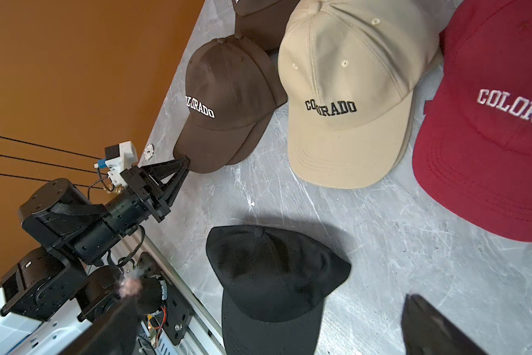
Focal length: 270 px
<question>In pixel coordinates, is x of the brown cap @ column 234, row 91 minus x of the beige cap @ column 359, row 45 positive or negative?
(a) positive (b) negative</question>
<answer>b</answer>
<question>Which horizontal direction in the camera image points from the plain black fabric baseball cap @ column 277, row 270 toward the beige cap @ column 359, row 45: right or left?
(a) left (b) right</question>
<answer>b</answer>
